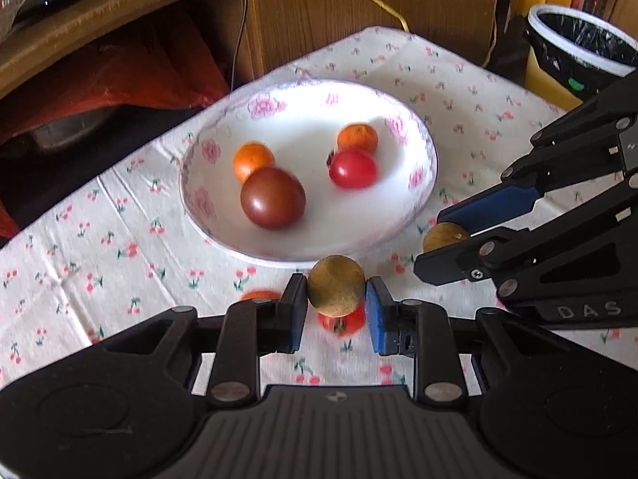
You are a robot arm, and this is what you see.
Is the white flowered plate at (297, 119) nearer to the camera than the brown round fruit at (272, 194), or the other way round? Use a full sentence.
Looking at the brown round fruit at (272, 194) and the white flowered plate at (297, 119), what sits nearer the lens is the brown round fruit.
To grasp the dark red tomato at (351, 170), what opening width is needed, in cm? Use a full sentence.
The breadth of the dark red tomato at (351, 170) is about 3.4 centimeters.
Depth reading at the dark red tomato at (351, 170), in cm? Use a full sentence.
By my estimate, the dark red tomato at (351, 170) is 24.7 centimeters from the camera.
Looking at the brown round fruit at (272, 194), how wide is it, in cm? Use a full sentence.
The true width of the brown round fruit at (272, 194) is 4.2 centimeters.
